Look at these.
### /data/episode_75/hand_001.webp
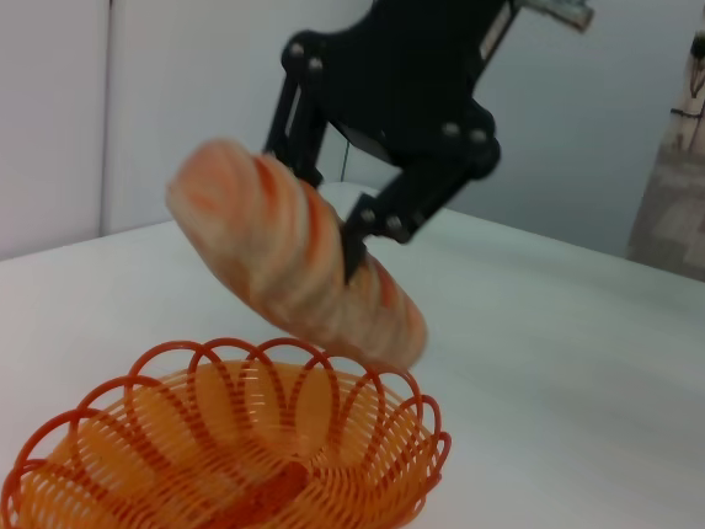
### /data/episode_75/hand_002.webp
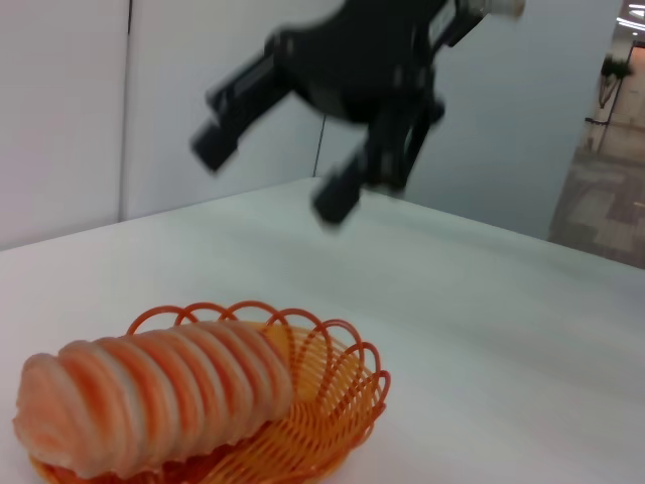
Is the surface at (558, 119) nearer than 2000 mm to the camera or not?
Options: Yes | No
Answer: Yes
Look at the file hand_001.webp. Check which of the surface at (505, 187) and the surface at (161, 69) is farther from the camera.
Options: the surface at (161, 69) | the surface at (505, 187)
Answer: the surface at (505, 187)
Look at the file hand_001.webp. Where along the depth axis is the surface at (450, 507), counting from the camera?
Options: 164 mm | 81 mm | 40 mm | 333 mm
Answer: 333 mm
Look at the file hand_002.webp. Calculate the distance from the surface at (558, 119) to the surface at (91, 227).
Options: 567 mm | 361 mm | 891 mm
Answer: 567 mm
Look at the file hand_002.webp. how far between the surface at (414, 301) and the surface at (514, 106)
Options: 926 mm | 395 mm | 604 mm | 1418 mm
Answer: 395 mm
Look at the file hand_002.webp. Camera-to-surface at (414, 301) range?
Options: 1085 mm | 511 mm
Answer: 511 mm
